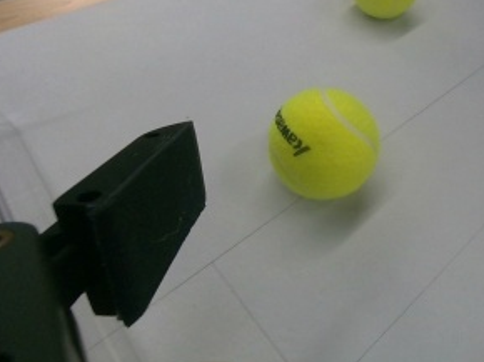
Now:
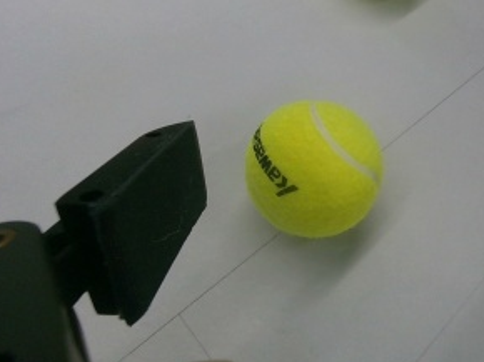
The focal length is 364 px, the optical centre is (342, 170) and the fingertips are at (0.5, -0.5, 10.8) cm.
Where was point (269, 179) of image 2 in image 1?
[288, 143]
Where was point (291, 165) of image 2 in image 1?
[305, 130]
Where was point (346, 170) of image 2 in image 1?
[348, 135]
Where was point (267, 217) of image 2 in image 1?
[286, 180]
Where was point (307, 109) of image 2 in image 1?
[318, 91]
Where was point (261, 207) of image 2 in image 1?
[281, 171]
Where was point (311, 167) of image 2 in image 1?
[321, 131]
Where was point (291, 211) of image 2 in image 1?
[305, 168]
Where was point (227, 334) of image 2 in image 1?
[252, 278]
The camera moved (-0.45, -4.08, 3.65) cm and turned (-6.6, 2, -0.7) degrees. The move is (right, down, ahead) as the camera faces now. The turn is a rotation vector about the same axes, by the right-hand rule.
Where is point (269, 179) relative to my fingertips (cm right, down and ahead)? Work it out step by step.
Match in image 1: (288, 143)
Lens distortion: small
With the camera's turn undone = (288, 143) rotated by (6.6, -2, 0.7) degrees = (275, 99)
Disparity in y = 99 − 179 = -80 px
Pixels from centre = 99 − 170 = -71 px
Depth = (focal length × move down − pixels from centre × move ahead) ÷ disparity = (364 × (-4.08) − (-71) × 3.65) ÷ (-80) = (-1485.12 − (-259.15)) ÷ (-80) = -1225.97 ÷ (-80) = 15.3 cm
Right of the camera = (x − centre x) × depth ÷ focal length = (269 − 342) × 15.3 ÷ 364 = -3.1 cm
Down from the camera = (y − centre y) × depth ÷ focal length = (179 − 170) × 15.3 ÷ 364 = 0.4 cm
Offset = (right, down, depth) − fingertips = (-3.1, 0.4, 15.3) − (0.5, -0.5, 10.8) = (-3.6, 0.9, 4.5) cm
If I closed now, would that point be between the fingertips? no
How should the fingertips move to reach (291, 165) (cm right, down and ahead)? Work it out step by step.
Match in image 1: (305, 130)
Lens distortion: small
With the camera's turn undone = (305, 130) rotated by (6.6, -2, 0.7) degrees = (292, 86)
Disparity in y = 86 − 165 = -79 px
Pixels from centre = 86 − 170 = -84 px
Depth = (focal length × move down − pixels from centre × move ahead) ÷ disparity = (364 × (-4.08) − (-84) × 3.65) ÷ (-79) = (-1485.12 − (-306.6)) ÷ (-79) = -1178.52 ÷ (-79) = 14.9 cm
Right of the camera = (x − centre x) × depth ÷ focal length = (291 − 342) × 14.9 ÷ 364 = -2.1 cm
Down from the camera = (y − centre y) × depth ÷ focal length = (165 − 170) × 14.9 ÷ 364 = -0.2 cm
Offset = (right, down, depth) − fingertips = (-2.1, -0.2, 14.9) − (0.5, -0.5, 10.8) = (-2.6, 0.3, 4.1) cm
If I closed now, would that point be between the fingertips? no
